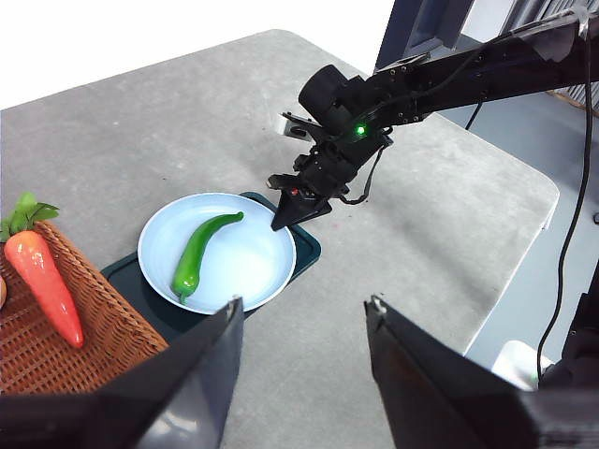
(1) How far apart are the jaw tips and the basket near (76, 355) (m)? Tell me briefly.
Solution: roughly 0.418 m
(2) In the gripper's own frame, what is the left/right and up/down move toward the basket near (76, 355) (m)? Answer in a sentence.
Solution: You'd move 0.244 m left and 0.217 m down.
